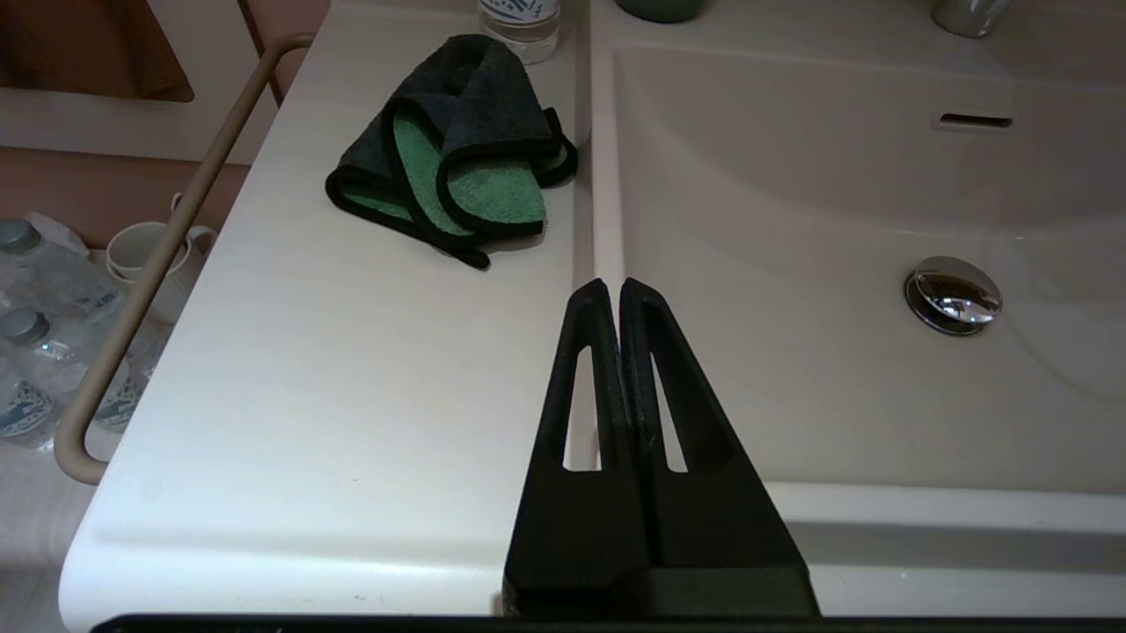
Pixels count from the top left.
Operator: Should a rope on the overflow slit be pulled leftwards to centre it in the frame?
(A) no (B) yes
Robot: B
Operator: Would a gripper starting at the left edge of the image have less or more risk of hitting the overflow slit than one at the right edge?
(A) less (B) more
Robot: A
